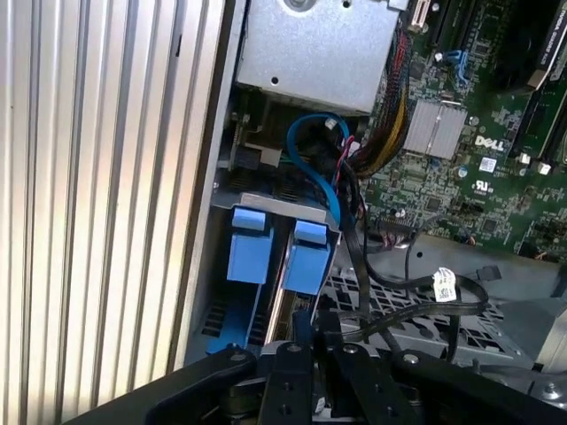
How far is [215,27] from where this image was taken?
0.30 metres

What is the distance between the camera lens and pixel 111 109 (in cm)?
31.2

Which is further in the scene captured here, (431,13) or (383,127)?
(431,13)

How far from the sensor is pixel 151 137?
32.1 cm

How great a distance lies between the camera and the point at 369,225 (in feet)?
1.05

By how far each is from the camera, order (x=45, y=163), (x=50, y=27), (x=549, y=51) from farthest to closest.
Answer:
1. (x=45, y=163)
2. (x=50, y=27)
3. (x=549, y=51)

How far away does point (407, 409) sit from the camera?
0.255ft

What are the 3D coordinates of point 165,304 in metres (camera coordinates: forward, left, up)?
(0.367, 0.125, -0.092)

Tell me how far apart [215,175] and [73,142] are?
22.2 centimetres

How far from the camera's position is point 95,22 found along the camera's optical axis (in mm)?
294

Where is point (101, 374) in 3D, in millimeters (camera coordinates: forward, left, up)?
(387, 204, -177)

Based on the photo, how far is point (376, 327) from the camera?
0.619 ft

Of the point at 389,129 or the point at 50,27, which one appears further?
the point at 50,27

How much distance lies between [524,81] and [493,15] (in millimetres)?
82

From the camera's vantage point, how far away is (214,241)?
225mm

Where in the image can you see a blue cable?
(292, 142)

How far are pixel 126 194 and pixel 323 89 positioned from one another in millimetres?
249

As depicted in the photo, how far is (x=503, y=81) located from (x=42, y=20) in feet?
1.22
